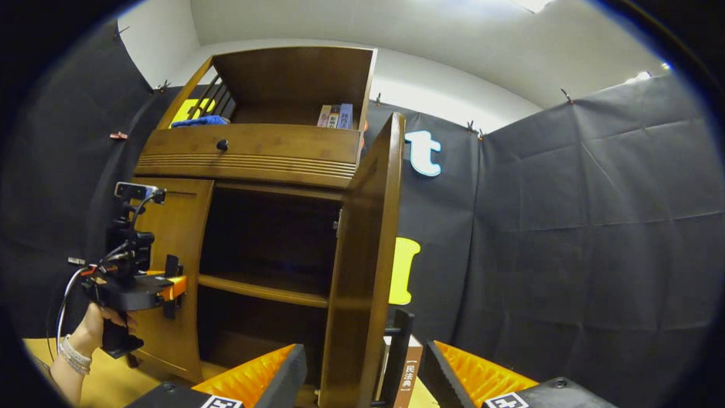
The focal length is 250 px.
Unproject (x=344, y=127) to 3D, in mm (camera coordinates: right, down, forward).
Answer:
(-59, -288, 785)

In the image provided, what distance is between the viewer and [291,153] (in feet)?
1.557

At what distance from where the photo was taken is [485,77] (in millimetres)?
2129

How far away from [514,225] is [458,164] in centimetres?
47.8

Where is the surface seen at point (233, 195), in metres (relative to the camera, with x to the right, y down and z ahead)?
(-0.306, -0.030, 0.530)

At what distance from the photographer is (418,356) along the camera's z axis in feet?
1.411

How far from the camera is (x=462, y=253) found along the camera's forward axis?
1.088 m

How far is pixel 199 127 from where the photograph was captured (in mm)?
484

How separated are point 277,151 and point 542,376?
1124 millimetres

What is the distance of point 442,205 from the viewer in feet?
3.708

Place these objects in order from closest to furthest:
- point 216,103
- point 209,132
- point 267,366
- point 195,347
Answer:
point 267,366
point 195,347
point 209,132
point 216,103

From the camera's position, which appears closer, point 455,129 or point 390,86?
point 455,129

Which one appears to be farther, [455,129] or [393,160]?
[455,129]

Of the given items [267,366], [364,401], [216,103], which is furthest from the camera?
[216,103]

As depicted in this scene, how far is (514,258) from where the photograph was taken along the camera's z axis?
84.7cm

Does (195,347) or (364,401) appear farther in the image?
(195,347)

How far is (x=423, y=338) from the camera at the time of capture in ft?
3.170

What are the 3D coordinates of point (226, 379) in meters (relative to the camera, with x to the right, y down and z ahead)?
(-0.065, 0.089, 0.074)

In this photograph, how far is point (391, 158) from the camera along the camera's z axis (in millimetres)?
176

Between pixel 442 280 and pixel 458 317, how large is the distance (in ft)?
0.772

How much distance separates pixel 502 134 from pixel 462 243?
720 mm

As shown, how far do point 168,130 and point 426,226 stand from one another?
106.0cm

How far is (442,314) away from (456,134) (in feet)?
3.594
